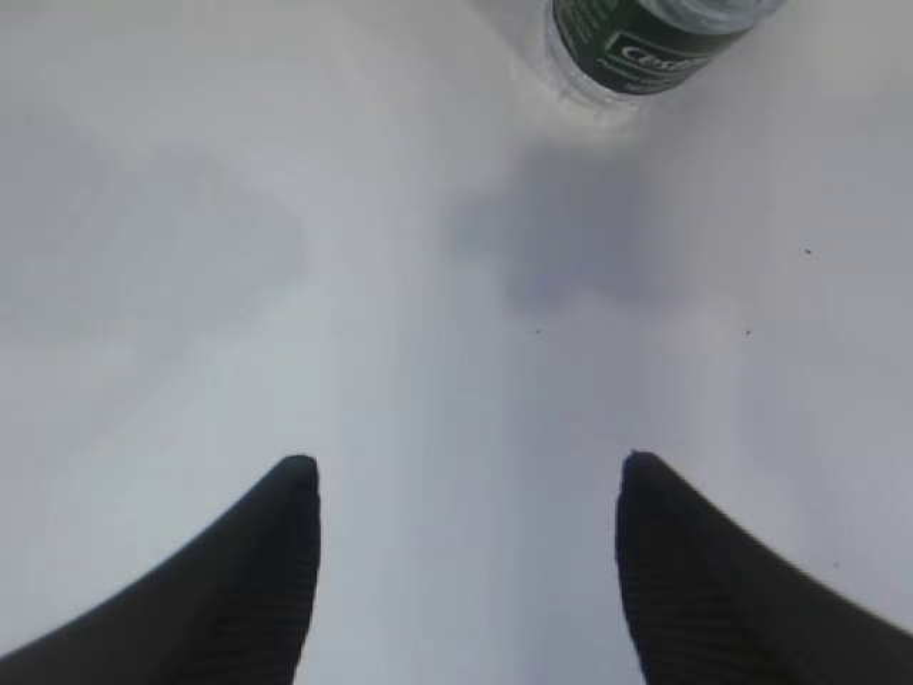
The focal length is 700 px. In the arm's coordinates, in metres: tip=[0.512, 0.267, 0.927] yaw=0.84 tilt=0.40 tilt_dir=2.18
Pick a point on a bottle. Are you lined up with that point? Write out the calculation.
Bottle: pixel (622, 50)
Going straight down, the gripper lands at: (425, 411)
Error right in the picture ≈ 0.056 m
Error up in the picture ≈ 0.116 m
Picture right, in the arm's axes = (cos(yaw), sin(yaw)) = (cos(0.84), sin(0.84)) = (0.667, 0.745)
Picture up, in the arm's axes = (-sin(yaw), cos(yaw)) = (-0.745, 0.667)
Move = error right * picture right + error up * picture up = 0.056 * (0.667, 0.745) + 0.116 * (-0.745, 0.667) = (-0.049, 0.119) m
Goal = tip + move = (0.512, 0.267) + (-0.049, 0.119) = (0.463, 0.386) m
Length of the move = sqrt((-0.049)^2 + 0.119^2) = 0.129 m
Lined up (within 0.02 m)? 0.129 >= 0.02, so no
